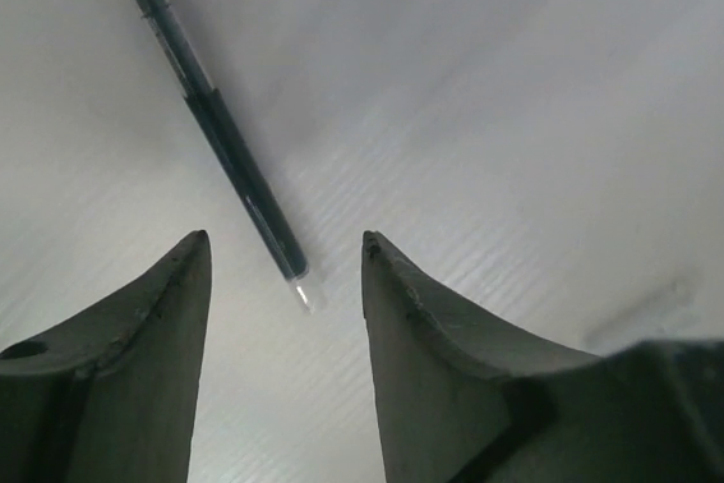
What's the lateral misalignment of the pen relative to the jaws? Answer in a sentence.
The lateral shift required before the jaws line up with the pen is 0.023 m to the left.
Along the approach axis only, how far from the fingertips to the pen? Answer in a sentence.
The gripper's remaining advance to be level with the pen is 0.035 m.
